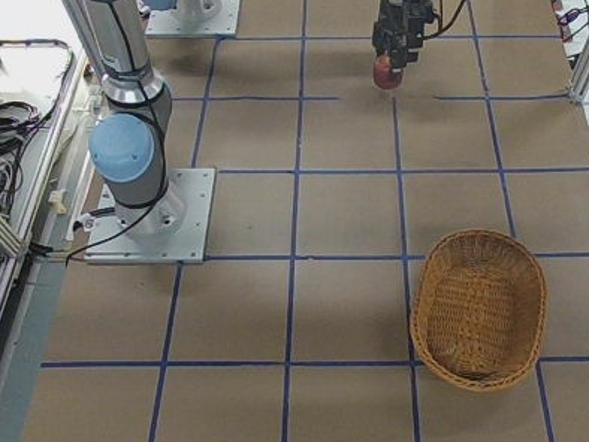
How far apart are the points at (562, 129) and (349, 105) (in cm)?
53.5
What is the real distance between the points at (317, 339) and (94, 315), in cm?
45.6
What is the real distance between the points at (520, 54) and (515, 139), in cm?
32.1
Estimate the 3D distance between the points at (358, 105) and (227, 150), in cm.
35.1
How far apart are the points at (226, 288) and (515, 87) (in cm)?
91.6
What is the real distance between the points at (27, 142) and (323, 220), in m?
1.640
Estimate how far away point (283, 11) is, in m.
1.612
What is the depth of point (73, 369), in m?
1.058
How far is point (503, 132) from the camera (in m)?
1.358
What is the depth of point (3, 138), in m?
2.234
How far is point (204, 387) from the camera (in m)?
1.042
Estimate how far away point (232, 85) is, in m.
1.448
